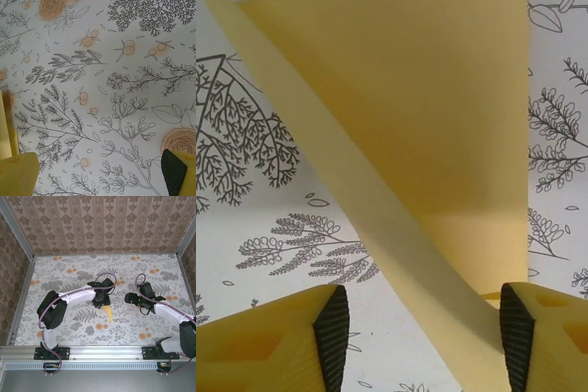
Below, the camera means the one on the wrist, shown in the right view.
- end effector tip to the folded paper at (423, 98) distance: 2 inches
